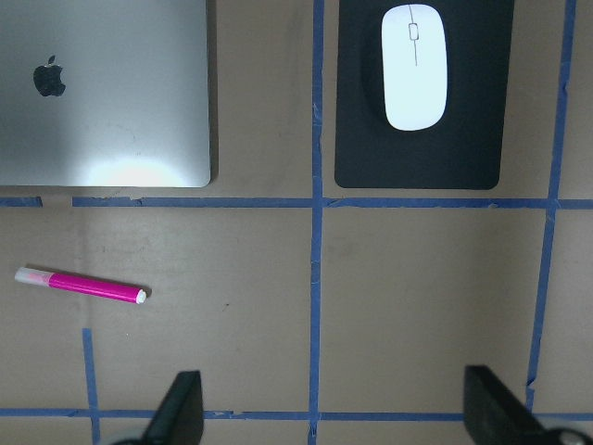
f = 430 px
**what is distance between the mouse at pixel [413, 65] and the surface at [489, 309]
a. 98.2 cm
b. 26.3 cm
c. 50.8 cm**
b

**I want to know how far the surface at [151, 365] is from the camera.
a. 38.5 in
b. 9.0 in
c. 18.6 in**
c

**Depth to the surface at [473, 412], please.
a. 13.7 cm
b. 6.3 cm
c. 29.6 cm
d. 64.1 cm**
a

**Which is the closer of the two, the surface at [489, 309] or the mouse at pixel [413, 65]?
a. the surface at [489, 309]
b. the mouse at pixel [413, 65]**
b

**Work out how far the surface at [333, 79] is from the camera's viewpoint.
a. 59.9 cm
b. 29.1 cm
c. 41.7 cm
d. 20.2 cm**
c

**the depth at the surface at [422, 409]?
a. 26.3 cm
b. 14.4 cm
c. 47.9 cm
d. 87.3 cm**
c

